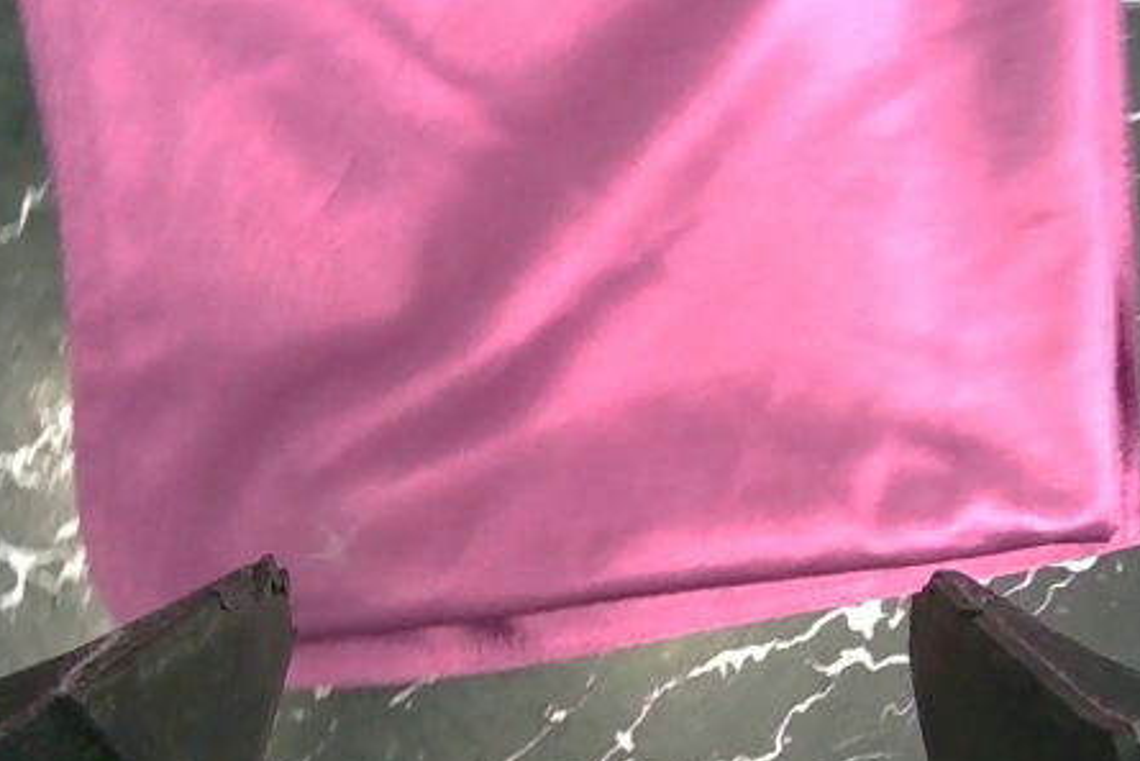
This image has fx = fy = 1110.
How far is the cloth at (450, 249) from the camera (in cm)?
26.2
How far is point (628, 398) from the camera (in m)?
0.25
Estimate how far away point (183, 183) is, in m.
0.23
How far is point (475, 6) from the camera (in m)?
0.24
